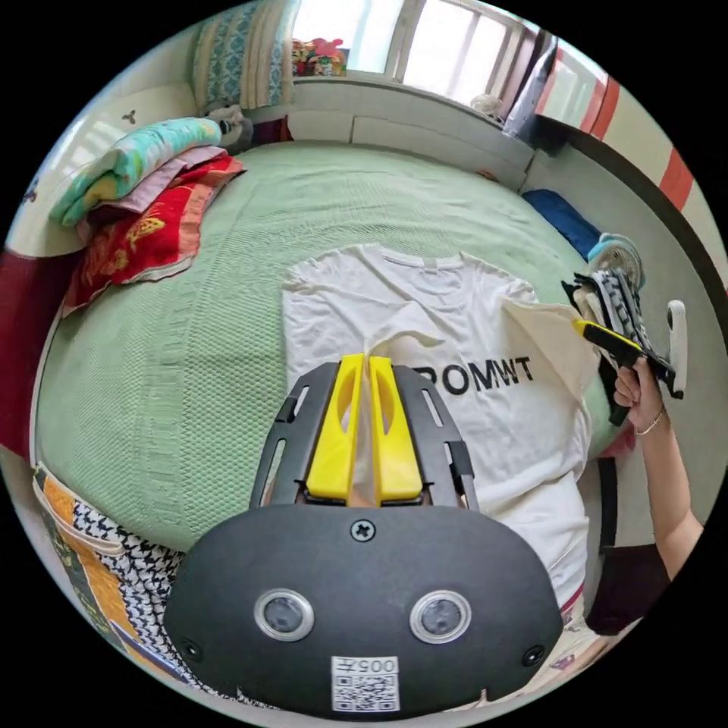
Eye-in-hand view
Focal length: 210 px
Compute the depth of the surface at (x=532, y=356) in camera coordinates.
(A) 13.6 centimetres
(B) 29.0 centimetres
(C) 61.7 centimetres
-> B
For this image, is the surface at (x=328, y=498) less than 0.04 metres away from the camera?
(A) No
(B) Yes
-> A
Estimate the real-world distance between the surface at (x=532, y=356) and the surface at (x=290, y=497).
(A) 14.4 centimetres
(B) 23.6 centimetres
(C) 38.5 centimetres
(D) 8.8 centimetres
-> C
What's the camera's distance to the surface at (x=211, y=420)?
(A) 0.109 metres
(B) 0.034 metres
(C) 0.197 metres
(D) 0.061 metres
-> C
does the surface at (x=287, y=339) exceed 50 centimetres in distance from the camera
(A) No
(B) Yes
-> A
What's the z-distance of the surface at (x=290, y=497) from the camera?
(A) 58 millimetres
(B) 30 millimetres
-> A
